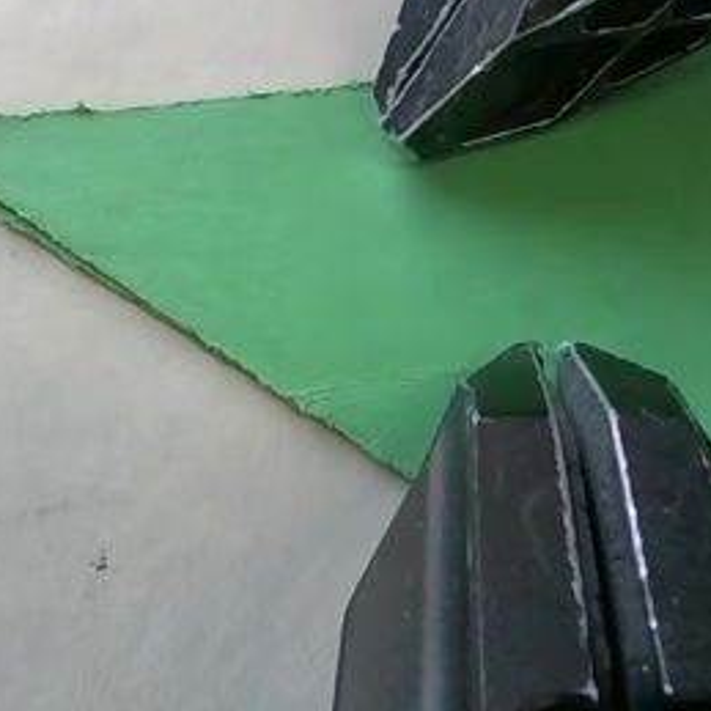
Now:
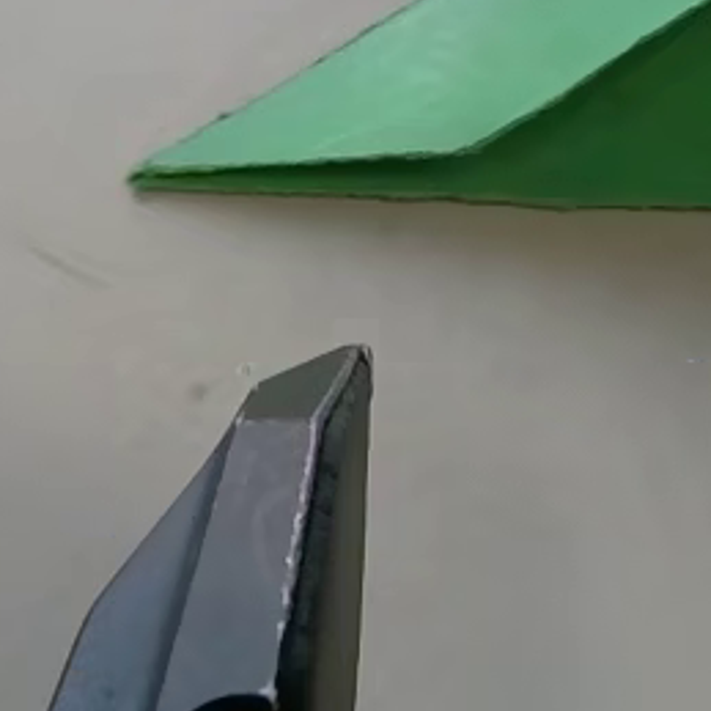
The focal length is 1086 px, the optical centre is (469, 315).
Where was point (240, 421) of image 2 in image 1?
on the gripper
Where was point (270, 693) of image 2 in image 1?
on the gripper
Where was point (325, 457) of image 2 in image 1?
on the gripper
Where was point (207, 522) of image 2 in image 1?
on the gripper
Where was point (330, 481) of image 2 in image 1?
on the gripper
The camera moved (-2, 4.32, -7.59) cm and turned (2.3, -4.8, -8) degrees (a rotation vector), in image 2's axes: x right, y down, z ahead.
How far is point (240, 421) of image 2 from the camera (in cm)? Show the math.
Same point in image 1: it moves with the camera, so can't triangulate
Depth by eye: about 7.7 cm
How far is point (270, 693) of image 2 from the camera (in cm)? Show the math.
Same point in image 1: it moves with the camera, so can't triangulate
Depth by eye: about 5.8 cm
